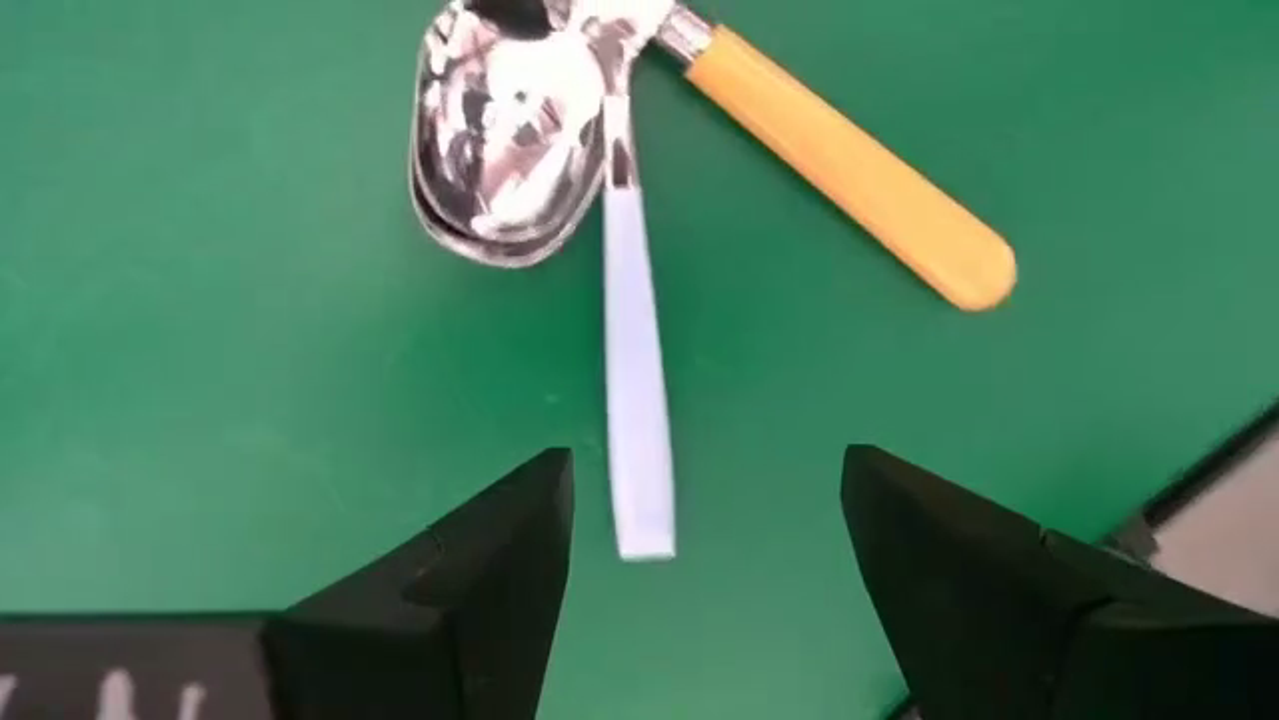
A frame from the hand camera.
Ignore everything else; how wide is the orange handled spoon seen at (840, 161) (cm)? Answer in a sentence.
The estimated width of the orange handled spoon seen at (840, 161) is 1.7 cm.
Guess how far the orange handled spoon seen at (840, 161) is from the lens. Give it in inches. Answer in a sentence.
The orange handled spoon seen at (840, 161) appears at a camera distance of 5.7 in.
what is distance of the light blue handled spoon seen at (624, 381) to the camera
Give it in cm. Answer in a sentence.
The light blue handled spoon seen at (624, 381) is at a depth of 14.7 cm.
